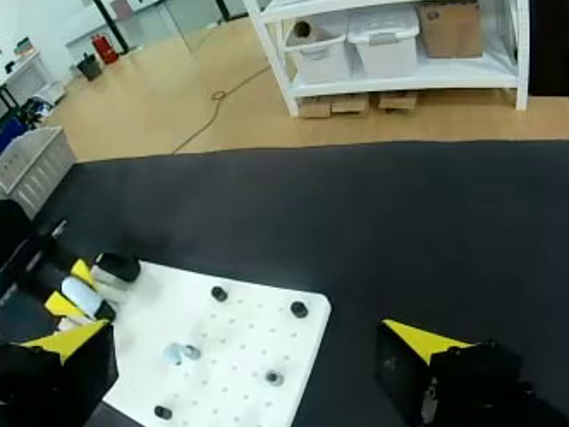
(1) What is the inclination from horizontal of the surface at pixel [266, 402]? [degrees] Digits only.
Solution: 1
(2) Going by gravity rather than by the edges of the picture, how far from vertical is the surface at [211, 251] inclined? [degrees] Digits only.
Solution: 90
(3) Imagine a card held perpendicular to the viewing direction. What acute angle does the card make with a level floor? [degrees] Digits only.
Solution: 44
